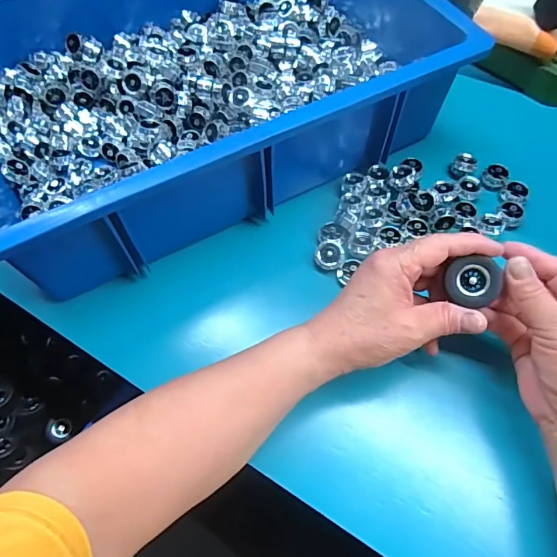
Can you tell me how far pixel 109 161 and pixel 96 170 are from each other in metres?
0.027

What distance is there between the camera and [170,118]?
0.462m

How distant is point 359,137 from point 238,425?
0.961 feet

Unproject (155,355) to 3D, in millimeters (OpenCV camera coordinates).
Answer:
(-142, 89, 520)

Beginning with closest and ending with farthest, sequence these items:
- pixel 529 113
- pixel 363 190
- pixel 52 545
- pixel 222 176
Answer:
1. pixel 52 545
2. pixel 222 176
3. pixel 363 190
4. pixel 529 113

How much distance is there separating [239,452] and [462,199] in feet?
1.010

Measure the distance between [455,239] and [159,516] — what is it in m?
0.262

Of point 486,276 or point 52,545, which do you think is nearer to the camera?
point 52,545

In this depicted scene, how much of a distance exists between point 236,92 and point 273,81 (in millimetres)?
47

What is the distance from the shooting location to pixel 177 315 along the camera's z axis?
1.659ft

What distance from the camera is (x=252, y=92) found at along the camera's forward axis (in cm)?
46.8

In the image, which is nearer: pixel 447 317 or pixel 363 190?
pixel 447 317

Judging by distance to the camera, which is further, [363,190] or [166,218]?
[363,190]

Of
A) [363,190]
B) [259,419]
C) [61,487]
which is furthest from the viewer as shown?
[363,190]

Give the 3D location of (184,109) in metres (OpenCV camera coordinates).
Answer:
(-0.096, -0.174, 0.466)

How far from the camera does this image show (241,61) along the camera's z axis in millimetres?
495

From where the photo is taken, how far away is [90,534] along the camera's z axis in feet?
0.847

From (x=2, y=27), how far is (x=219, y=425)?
19.12 inches

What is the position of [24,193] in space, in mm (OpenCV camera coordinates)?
(-247, -82, 436)

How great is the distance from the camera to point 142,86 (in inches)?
18.11

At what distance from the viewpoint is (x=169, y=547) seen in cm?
43.3

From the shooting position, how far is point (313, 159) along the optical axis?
0.442 metres

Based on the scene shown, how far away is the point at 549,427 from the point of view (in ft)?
0.953
